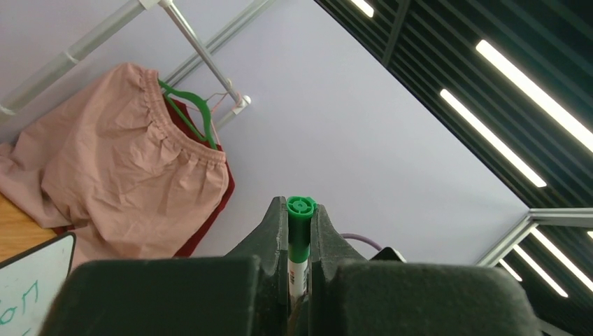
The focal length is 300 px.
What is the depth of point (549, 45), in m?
1.588
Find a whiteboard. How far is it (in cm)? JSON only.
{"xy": [33, 272], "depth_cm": 38.0}
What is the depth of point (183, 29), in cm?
53.4
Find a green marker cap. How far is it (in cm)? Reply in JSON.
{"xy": [301, 206], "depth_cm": 12.7}
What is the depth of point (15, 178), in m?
0.675
